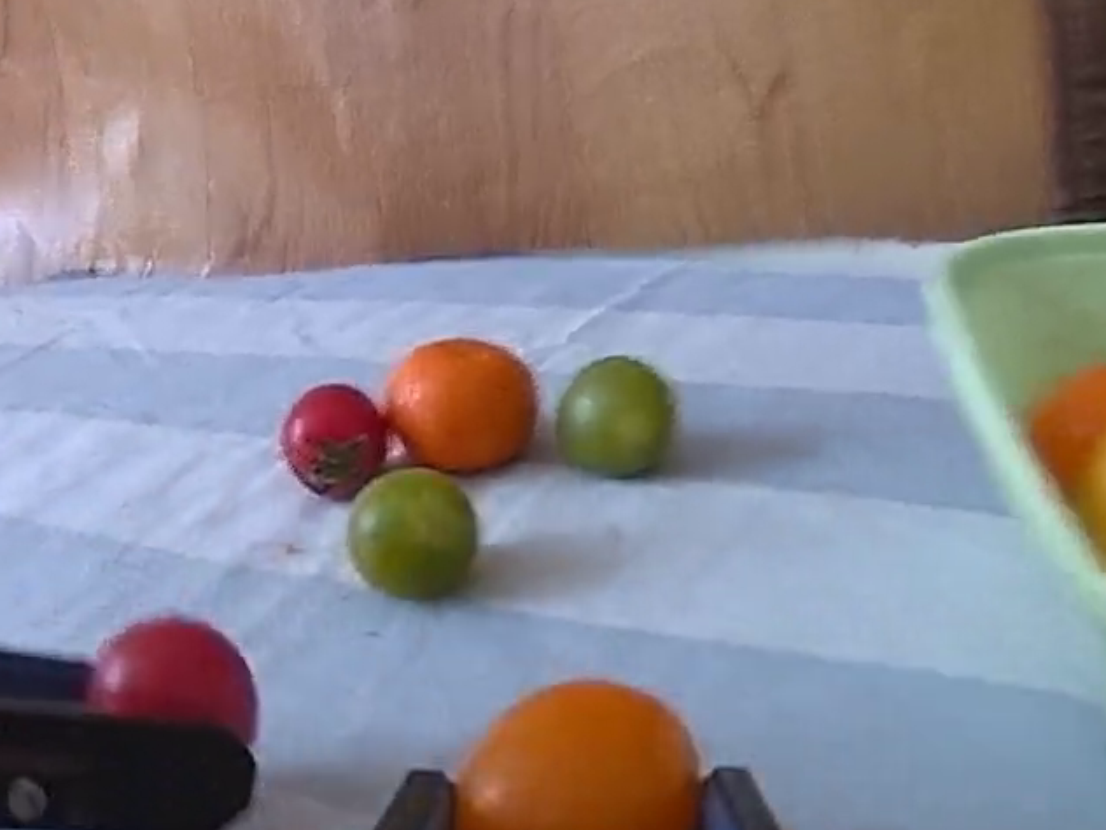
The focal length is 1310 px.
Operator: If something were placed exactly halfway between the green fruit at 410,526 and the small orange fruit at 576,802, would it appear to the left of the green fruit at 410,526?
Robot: no
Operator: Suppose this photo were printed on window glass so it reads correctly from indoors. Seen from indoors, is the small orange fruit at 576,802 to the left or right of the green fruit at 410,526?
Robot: right
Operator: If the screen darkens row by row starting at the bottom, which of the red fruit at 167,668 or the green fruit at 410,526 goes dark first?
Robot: the red fruit
